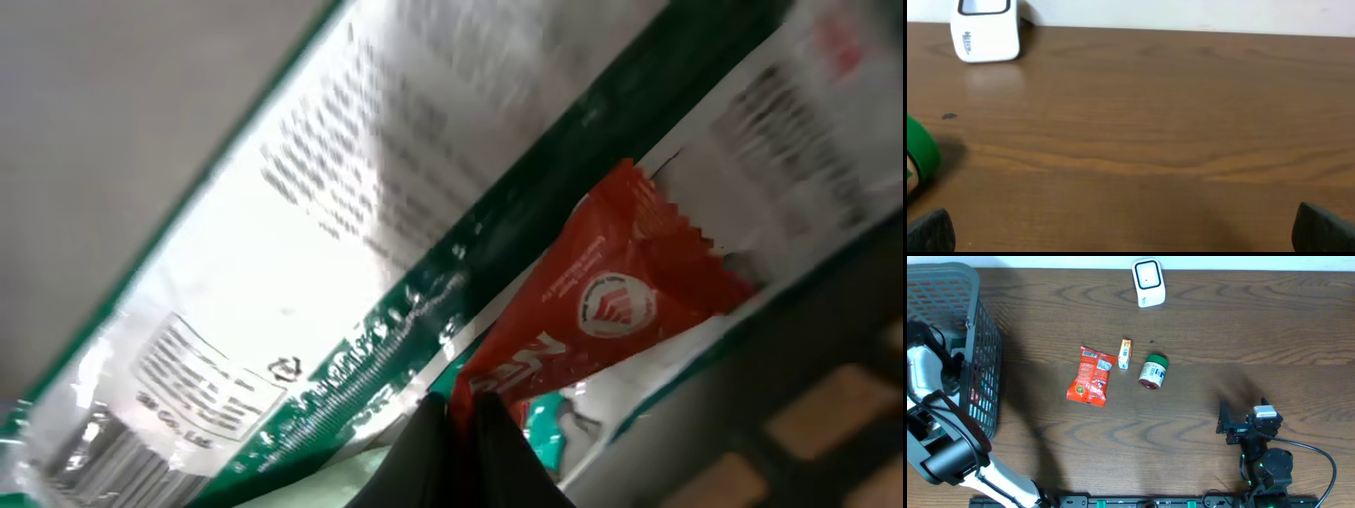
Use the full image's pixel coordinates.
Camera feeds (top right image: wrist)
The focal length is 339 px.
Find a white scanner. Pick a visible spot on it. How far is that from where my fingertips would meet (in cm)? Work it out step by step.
Where the fingertips would meet: pixel (1116, 237), depth ≈ 9.5 cm
White scanner: pixel (985, 21), depth ≈ 44.1 cm
Forward = object depth − fingertip depth = 44.1 − 9.5 = 34.6 cm
Right of the fingertips ≈ -17.3 cm
Down from the fingertips ≈ -15.5 cm
Total distance = √(forward² + right² + down²) = √(34.6² + (-17.3)² + (-15.5)²) = 41.7 cm
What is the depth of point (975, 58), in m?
0.467
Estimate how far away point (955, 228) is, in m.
0.260
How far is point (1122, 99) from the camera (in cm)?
40.6
